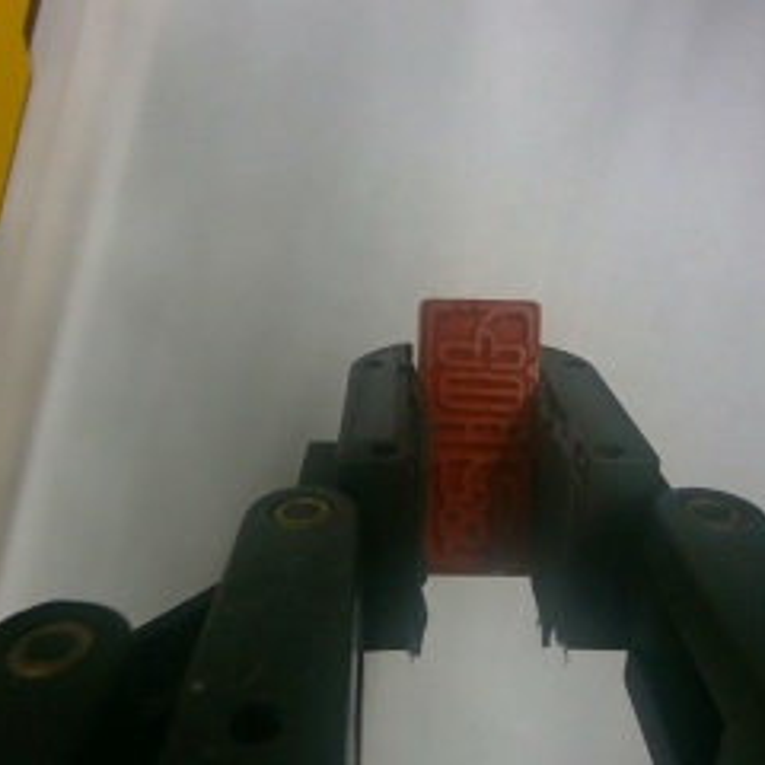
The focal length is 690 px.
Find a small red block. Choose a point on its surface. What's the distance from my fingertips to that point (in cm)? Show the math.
Where the fingertips would meet: at (460, 428), depth ~ 11.4 cm
Small red block: at (479, 431), depth ~ 9.2 cm
Forward = object depth - fingertip depth = 9.2 - 11.4 = -2.2 cm
Right of the fingertips ~ 0.1 cm
Down from the fingertips ~ -0.1 cm
Total distance = sqrt(forward**2 + right**2 + down**2) = sqrt((-2.2)**2 + 0.1**2 + (-0.1)**2) = 2.2 cm
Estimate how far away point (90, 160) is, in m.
0.208
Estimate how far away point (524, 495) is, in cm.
9.1
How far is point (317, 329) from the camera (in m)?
0.201
